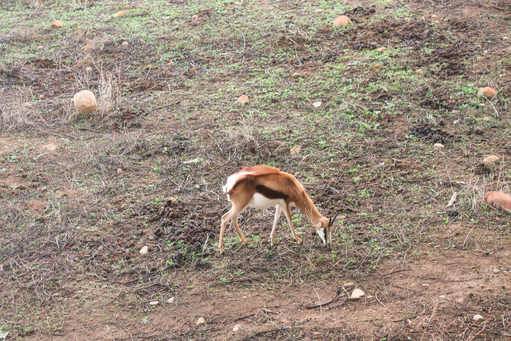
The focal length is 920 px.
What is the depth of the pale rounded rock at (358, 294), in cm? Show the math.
Endpoints: (350, 294), (365, 294)
Real span ≈ 12.7 cm
Apparent span = 365 - 350 = 15 px
Distance from the camera = focal length × real span / apparent span = 920 × 12.7 / 15 = 778.9 cm
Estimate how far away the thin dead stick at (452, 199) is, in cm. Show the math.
Endpoints: (457, 192), (449, 206)
Real span ≈ 18.8 cm
Apparent span = √((457 - 449)² + (206 - 192)²) = 16 px
Distance from the camera = focal length × real span / apparent span = 920 × 18.8 / 16 = 1081.0 cm
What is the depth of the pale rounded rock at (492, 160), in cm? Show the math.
Endpoints: (482, 163), (499, 157)
Real span ≈ 21.8 cm
Apparent span = √((499 - 482)² + (163 - 157)²) = 18 px
Distance from the camera = focal length × real span / apparent span = 920 × 21.8 / 18 = 1114.2 cm
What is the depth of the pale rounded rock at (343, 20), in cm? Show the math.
Endpoints: (333, 22), (351, 22)
Real span ≈ 36.4 cm
Apparent span = 351 - 333 = 18 px
Distance from the camera = focal length × real span / apparent span = 920 × 36.4 / 18 = 1860.4 cm
